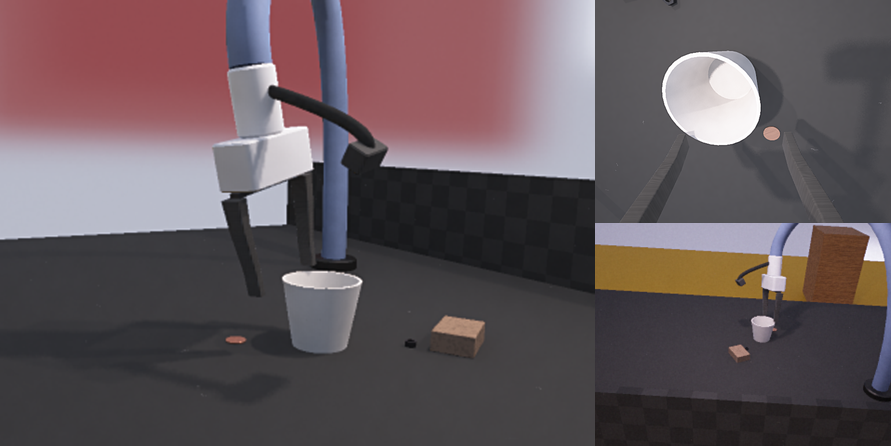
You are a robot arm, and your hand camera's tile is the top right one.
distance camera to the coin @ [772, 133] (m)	0.253
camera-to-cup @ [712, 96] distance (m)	0.228
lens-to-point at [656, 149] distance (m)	0.322
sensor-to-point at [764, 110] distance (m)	0.239
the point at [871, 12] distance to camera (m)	0.166
